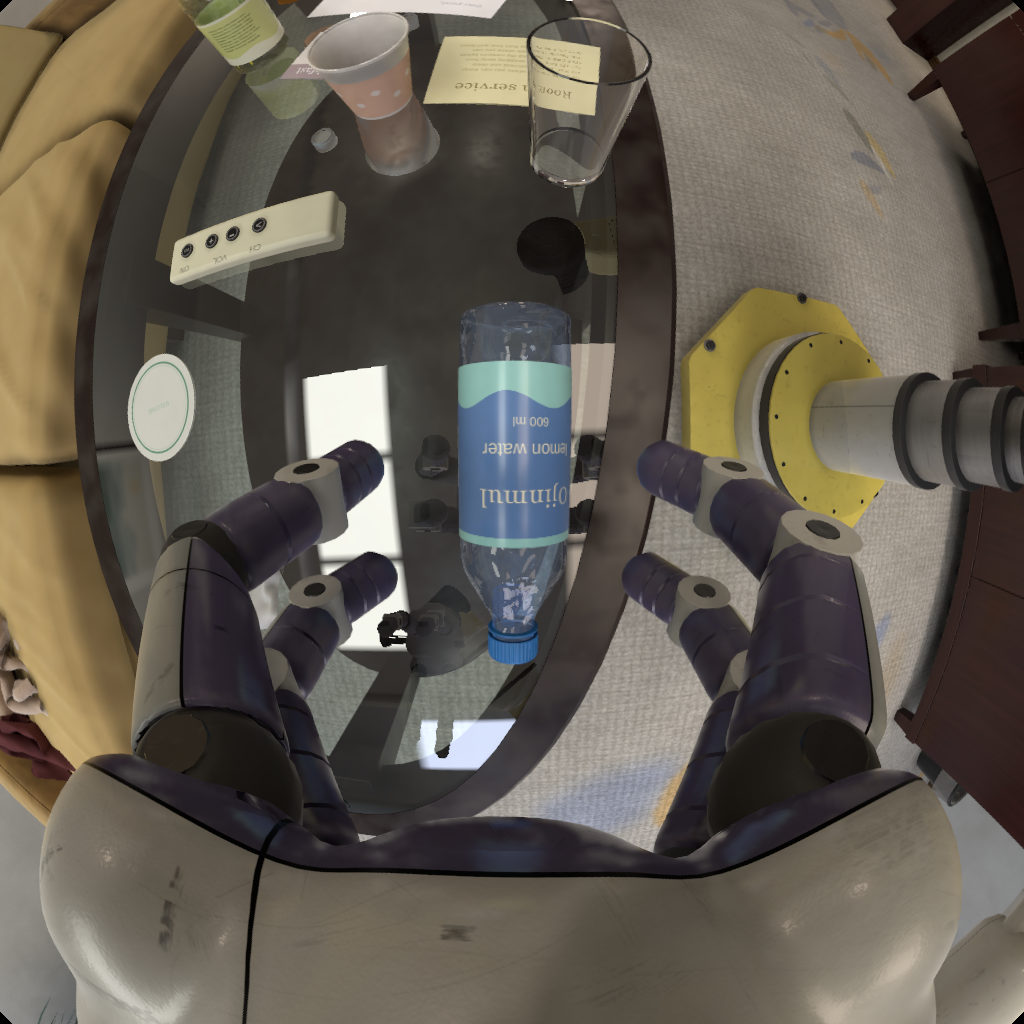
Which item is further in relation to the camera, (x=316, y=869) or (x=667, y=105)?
(x=667, y=105)

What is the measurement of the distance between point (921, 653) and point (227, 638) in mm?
1690

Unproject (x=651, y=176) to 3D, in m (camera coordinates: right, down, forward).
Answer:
(0.105, -0.254, 0.245)

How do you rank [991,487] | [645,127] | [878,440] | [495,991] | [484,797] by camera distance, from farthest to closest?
[991,487] → [878,440] → [484,797] → [645,127] → [495,991]

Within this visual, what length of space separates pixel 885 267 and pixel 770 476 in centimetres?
77.1

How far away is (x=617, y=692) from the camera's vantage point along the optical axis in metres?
0.900

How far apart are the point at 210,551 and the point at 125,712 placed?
865 millimetres

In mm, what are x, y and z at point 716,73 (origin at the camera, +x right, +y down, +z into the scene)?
(530, -1136, 604)

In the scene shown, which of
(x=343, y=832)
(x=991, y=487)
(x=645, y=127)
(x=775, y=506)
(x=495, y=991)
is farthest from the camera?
(x=991, y=487)

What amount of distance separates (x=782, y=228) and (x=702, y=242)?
0.238m

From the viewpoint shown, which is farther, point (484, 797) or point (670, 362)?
point (484, 797)

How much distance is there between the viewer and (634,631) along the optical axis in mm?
870

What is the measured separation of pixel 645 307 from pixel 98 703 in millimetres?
980

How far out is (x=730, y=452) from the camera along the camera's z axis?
753 millimetres

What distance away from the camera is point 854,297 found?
72.0cm

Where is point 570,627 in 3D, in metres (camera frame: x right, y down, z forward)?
(0.043, 0.086, 0.310)

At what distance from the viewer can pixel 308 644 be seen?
0.152 meters

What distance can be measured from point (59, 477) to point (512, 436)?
30.03 inches

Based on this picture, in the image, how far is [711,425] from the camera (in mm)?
744

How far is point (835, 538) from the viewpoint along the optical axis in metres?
0.098

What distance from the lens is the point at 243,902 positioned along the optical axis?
2.5cm

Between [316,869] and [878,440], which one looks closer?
[316,869]

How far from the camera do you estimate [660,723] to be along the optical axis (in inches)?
36.19
